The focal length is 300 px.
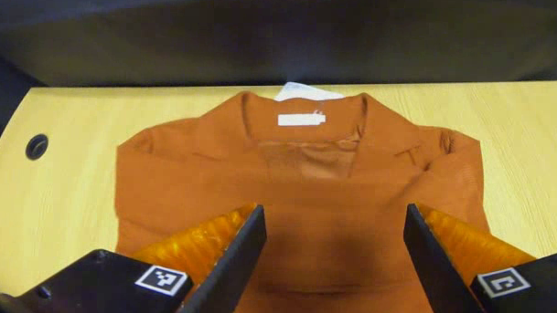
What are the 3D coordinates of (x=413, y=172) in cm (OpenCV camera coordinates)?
(15.0, 2.6, 30.7)

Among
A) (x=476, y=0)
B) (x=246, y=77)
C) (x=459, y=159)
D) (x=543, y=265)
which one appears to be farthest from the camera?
(x=246, y=77)

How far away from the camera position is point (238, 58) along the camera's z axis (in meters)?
0.355

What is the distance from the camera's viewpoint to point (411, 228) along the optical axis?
135 mm

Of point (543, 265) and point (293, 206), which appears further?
point (293, 206)

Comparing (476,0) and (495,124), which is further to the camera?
(495,124)

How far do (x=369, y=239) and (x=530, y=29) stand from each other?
0.350 meters

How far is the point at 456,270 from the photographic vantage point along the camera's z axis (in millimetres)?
82

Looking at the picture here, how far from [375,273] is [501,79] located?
0.395m

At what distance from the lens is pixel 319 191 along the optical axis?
31.7 cm

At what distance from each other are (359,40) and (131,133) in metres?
0.350

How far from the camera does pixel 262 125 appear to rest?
1.244ft

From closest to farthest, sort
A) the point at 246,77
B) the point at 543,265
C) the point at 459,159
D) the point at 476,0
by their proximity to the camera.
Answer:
the point at 543,265
the point at 476,0
the point at 459,159
the point at 246,77

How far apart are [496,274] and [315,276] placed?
0.206 metres

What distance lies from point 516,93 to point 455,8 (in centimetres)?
24.8

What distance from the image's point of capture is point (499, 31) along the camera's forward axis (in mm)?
248

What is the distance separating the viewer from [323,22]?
0.905 feet

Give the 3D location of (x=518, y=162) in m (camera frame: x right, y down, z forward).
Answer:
(0.305, 0.029, 0.290)

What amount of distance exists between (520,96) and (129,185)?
595 mm

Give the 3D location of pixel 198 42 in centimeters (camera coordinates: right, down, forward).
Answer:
(-10.2, -14.8, 31.9)

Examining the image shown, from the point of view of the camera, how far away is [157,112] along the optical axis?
1.380ft

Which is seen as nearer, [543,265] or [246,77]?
[543,265]

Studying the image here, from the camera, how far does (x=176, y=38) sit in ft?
1.022
